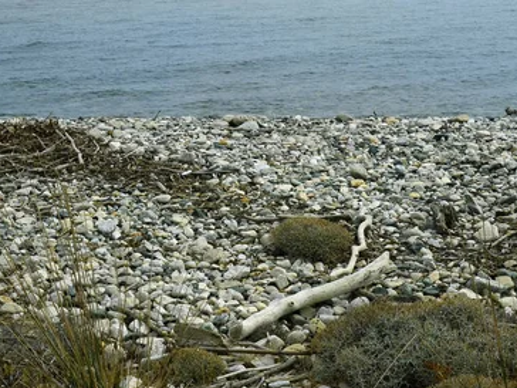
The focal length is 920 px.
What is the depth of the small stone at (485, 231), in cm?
987.5
